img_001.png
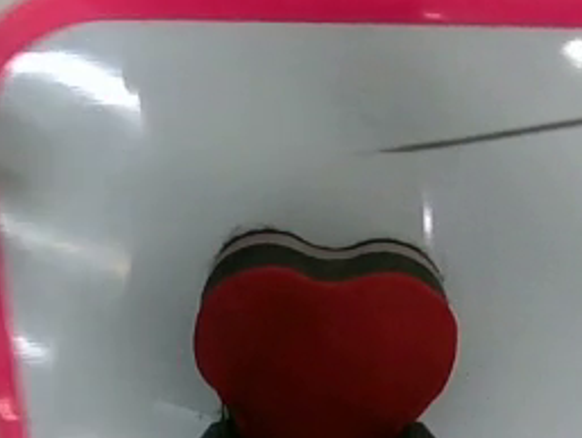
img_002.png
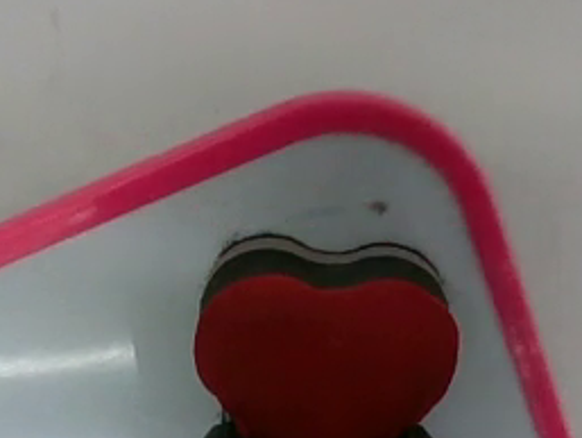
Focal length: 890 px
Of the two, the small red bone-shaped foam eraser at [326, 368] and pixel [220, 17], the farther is pixel [220, 17].
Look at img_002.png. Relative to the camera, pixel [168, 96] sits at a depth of 33.7cm.
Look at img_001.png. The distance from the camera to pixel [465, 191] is 13.9cm.
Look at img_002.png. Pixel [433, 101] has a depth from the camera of 31.7cm.
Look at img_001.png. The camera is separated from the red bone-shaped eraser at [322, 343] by 12.9cm.
